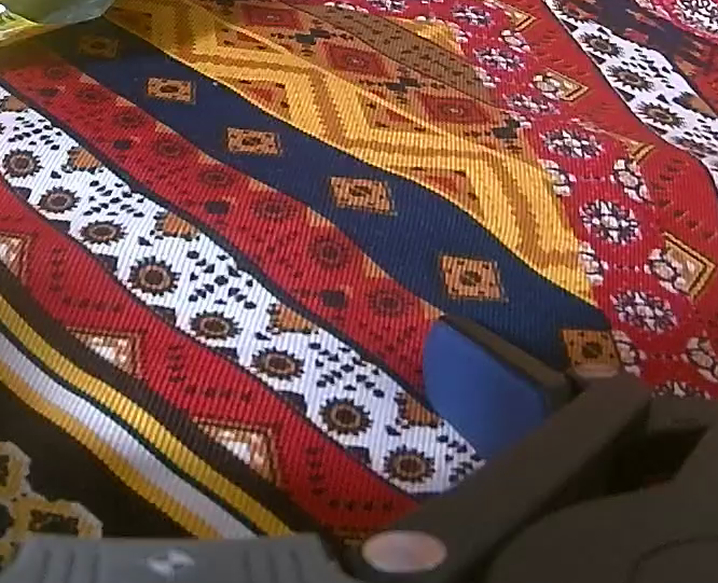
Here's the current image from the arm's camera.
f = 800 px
From the viewpoint, the spot at (270, 113) is farther than the spot at (237, 394) by approximately 5.7 cm.
From the viewpoint, the spot at (22, 69) is farther than the spot at (372, 420) by approximately 5.2 cm.
From the viewpoint, the spot at (349, 91) is farther than the spot at (219, 172) by approximately 3.5 cm.
The spot at (717, 236) is at a depth of 20.0 cm.
